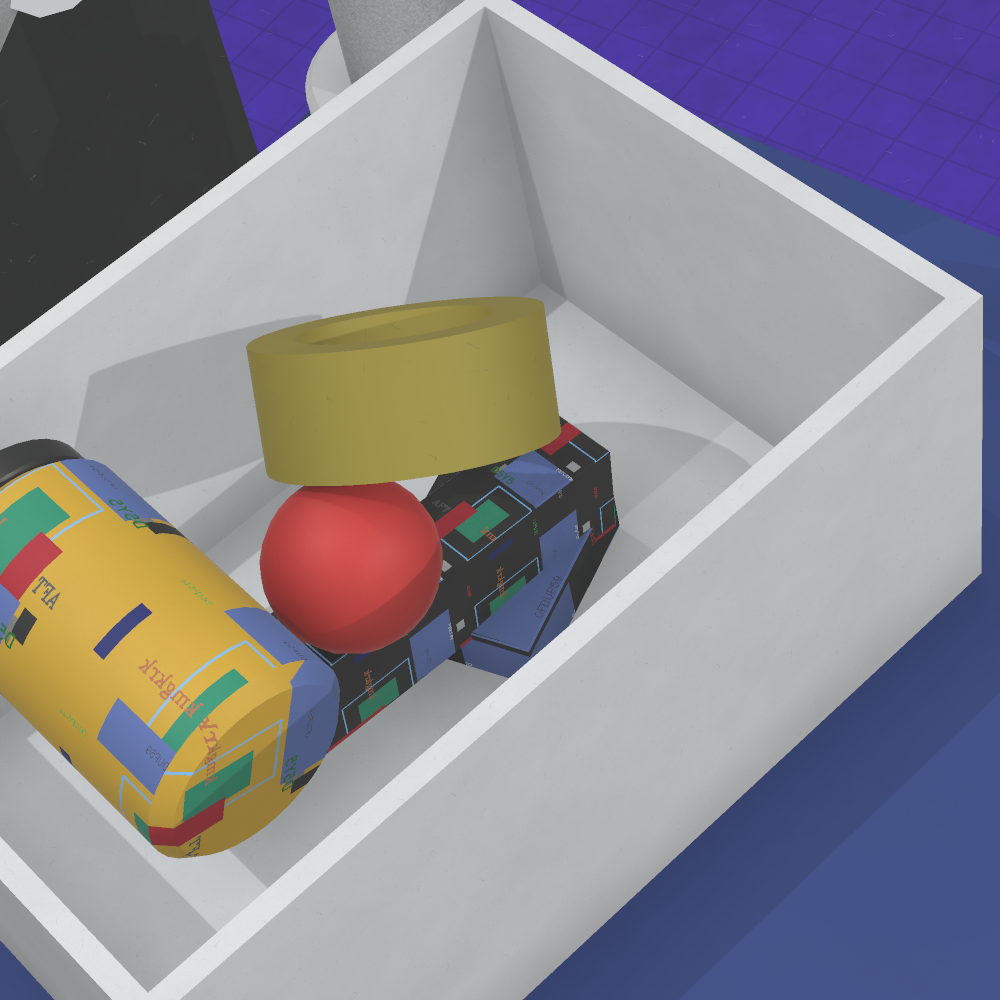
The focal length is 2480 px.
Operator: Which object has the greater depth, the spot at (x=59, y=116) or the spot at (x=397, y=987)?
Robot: My answer is the spot at (x=59, y=116).
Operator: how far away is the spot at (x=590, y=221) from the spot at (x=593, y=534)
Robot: approx 5.4 in
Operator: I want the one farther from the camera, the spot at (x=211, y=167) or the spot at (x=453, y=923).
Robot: Probably the spot at (x=211, y=167).
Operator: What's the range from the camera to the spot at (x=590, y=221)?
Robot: The depth is 41.2 in.
